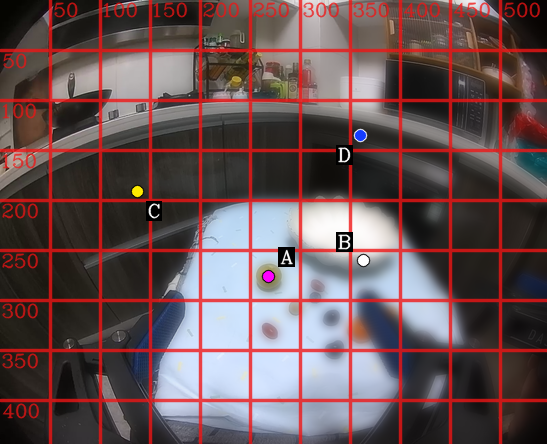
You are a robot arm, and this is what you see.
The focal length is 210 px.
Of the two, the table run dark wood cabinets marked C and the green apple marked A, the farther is the table run dark wood cabinets.
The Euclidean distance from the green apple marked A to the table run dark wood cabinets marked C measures 475 mm.
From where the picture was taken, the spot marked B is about 369 mm away.
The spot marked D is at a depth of 648 mm.
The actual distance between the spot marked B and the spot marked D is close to 512 mm.
